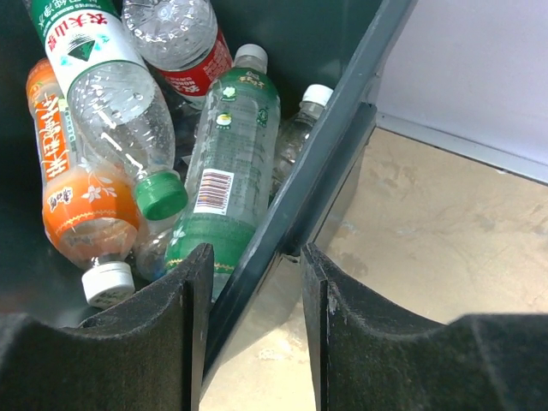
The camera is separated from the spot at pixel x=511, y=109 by 40.7cm.
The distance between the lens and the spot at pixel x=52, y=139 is 25.9cm.
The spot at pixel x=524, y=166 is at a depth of 45.8cm.
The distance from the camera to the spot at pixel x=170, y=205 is 22.3cm.
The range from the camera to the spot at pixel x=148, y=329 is 6.4cm.
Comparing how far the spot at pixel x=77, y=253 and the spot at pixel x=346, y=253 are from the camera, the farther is the spot at pixel x=346, y=253.
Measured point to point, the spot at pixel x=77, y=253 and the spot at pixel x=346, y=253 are 32.2cm apart.
